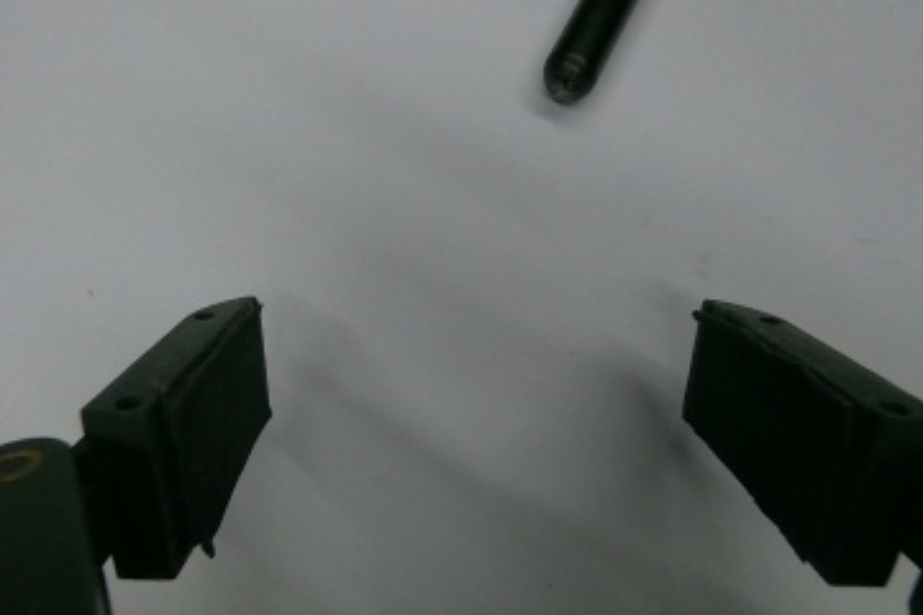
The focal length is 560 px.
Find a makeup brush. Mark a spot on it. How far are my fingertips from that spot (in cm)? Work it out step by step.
Where the fingertips would meet: at (471, 339), depth ~ 11.2 cm
Makeup brush: at (583, 47), depth ~ 11.6 cm
Forward = object depth - fingertip depth = 11.6 - 11.2 = 0.4 cm
Right of the fingertips ~ 2.4 cm
Down from the fingertips ~ -6.1 cm
Distance = sqrt(forward**2 + right**2 + down**2) = sqrt(0.4**2 + 2.4**2 + (-6.1)**2) = 6.6 cm
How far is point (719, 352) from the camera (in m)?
0.082
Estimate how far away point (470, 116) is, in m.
0.124
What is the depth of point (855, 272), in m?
0.113
